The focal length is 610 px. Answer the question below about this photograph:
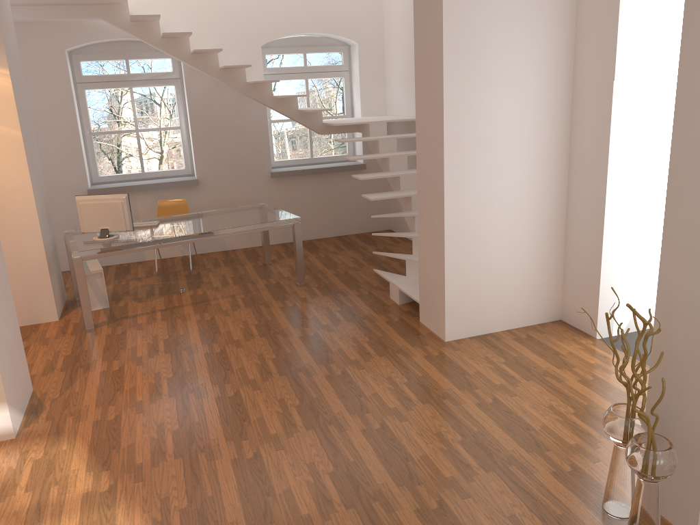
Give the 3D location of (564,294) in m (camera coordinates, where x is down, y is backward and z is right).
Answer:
(0.28, -5.20, 1.84)

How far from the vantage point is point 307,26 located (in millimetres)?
7816

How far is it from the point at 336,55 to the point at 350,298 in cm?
554

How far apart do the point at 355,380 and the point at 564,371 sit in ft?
4.95

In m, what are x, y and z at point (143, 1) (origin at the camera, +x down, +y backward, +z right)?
(-3.09, -7.15, -2.44)

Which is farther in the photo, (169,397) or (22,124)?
(22,124)

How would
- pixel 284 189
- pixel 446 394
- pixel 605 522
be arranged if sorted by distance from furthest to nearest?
pixel 284 189 → pixel 446 394 → pixel 605 522

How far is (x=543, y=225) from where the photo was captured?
4990 mm

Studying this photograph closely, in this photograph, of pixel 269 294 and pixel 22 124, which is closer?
pixel 22 124

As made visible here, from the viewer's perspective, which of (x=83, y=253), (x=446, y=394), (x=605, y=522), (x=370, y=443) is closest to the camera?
(x=605, y=522)

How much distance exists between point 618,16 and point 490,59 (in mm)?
893

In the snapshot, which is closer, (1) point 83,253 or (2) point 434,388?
(2) point 434,388

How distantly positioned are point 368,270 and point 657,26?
3.77 meters

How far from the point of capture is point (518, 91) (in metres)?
4.61

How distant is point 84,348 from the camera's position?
5.22 metres

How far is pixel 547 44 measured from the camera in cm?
459

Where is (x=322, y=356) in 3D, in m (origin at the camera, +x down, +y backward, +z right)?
(0.75, -4.82, -0.22)

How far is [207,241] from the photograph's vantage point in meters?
8.10

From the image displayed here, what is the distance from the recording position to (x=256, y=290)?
6.51 m

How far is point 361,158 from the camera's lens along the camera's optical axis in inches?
264

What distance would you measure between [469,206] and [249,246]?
4262mm

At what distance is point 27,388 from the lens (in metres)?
4.36

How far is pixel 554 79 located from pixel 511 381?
2.33 metres
